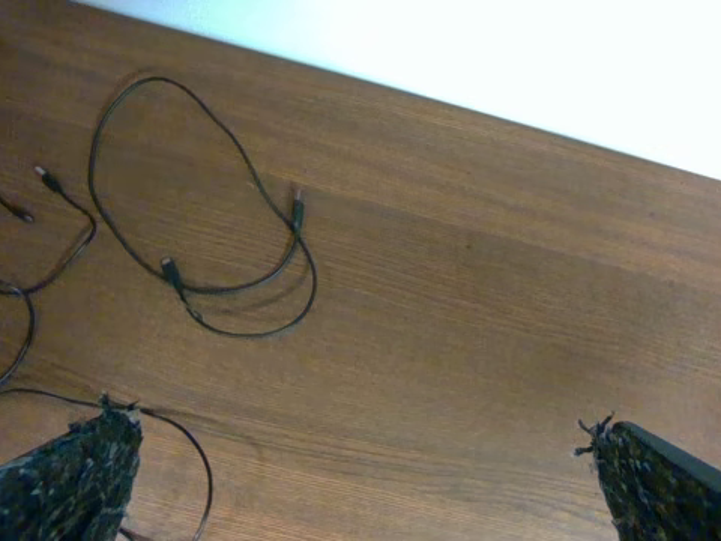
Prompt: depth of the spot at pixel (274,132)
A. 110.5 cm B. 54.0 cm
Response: B. 54.0 cm

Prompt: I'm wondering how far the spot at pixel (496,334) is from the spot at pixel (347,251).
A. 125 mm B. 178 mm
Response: B. 178 mm

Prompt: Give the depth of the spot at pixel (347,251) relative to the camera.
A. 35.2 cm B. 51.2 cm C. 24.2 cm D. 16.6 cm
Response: B. 51.2 cm

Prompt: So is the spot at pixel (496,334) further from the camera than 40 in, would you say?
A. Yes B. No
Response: B. No

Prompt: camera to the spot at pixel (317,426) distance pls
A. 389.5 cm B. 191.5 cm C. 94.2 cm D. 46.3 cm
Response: D. 46.3 cm

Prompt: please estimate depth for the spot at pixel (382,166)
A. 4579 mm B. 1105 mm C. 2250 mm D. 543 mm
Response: D. 543 mm

